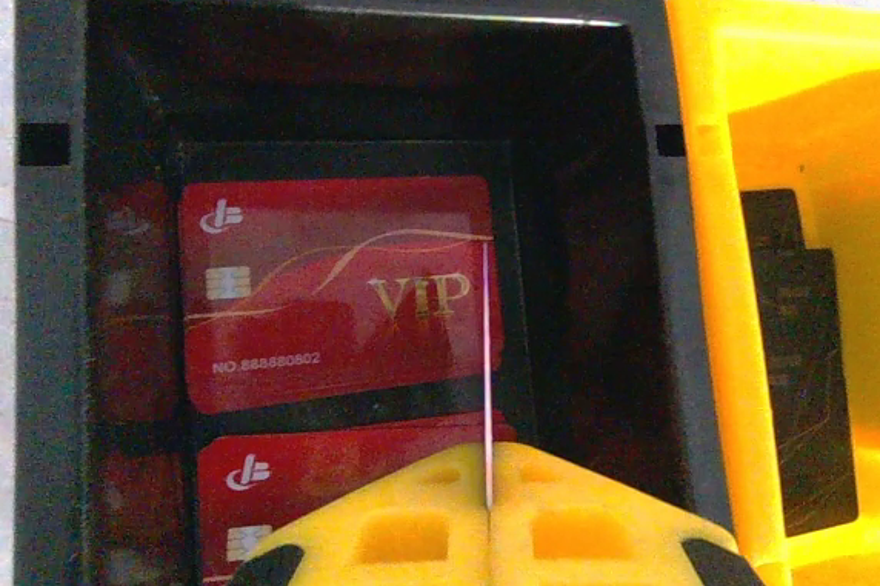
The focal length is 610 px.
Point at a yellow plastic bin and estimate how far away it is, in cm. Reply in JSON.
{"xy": [853, 109], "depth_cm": 19.1}
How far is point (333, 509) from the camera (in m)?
0.07
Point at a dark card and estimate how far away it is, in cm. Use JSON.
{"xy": [794, 279], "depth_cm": 21.6}
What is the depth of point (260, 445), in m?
0.16
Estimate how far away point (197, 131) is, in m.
0.16
